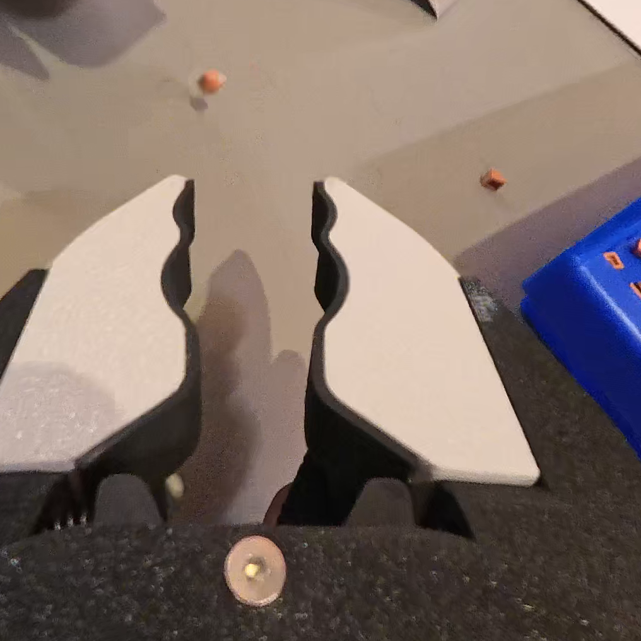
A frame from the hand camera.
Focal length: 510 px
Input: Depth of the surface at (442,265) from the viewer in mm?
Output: roughly 101 millimeters
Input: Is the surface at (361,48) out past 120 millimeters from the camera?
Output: yes
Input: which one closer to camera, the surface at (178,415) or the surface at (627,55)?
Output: the surface at (178,415)
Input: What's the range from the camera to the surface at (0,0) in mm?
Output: roughly 187 millimeters
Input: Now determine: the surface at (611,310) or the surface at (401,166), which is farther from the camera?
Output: the surface at (401,166)
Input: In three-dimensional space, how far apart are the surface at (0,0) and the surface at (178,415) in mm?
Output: roughly 228 millimeters
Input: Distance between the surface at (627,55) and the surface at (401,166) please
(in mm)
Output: roughly 220 millimeters
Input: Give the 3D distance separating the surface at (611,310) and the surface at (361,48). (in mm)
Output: roughly 175 millimeters
